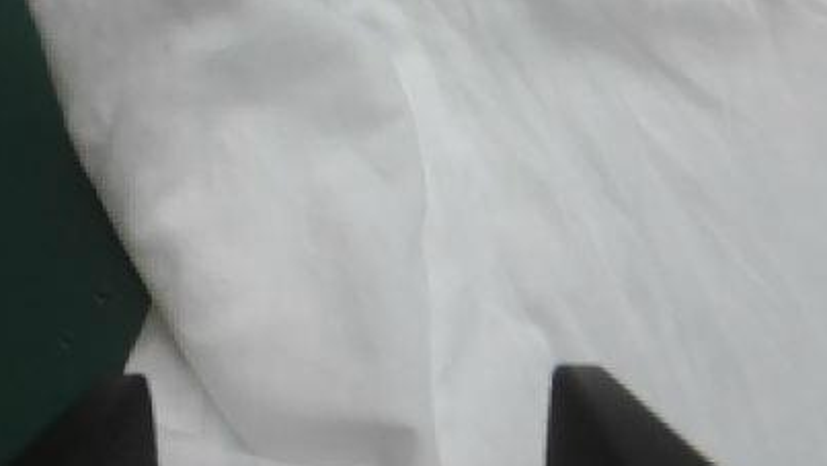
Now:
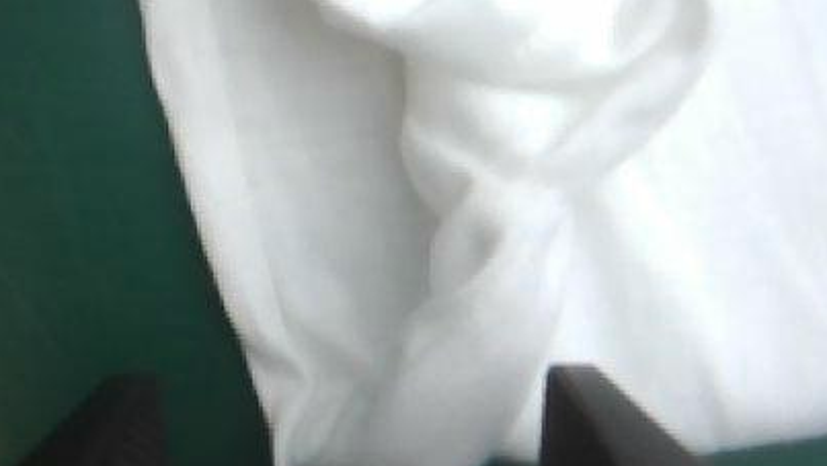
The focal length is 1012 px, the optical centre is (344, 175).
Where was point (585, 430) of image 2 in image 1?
on the gripper
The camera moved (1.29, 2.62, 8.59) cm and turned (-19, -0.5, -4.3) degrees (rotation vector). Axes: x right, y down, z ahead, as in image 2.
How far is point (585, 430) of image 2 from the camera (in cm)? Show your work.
Match in image 1: it moves with the camera, so can't triangulate
Depth by eye ≈ 10.0 cm
